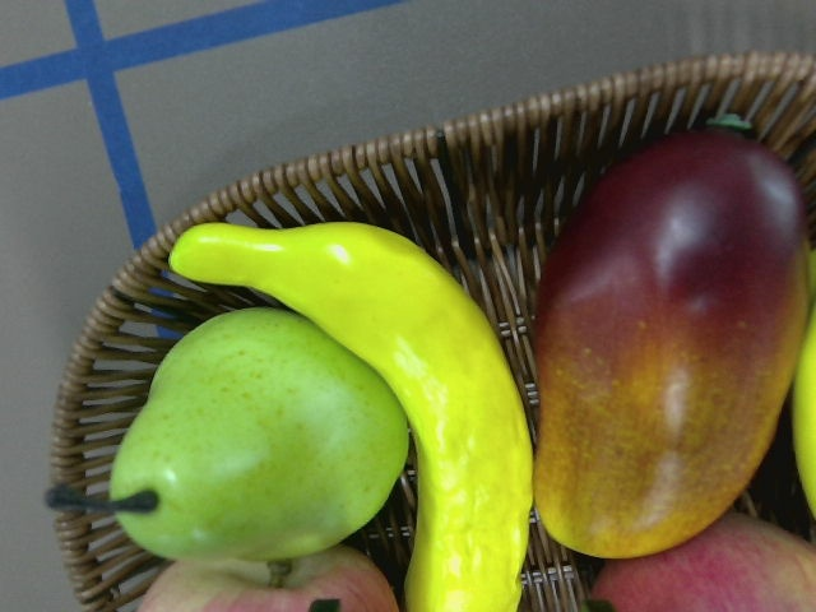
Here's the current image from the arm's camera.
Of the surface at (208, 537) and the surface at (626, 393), the surface at (626, 393) is lower.
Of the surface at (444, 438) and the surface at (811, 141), the surface at (444, 438) is higher.
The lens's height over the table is 0.201 m.
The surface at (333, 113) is 0.000 m above the table.
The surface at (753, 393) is 0.066 m above the table.
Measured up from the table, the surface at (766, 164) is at 0.051 m.
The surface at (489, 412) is 0.051 m above the table.
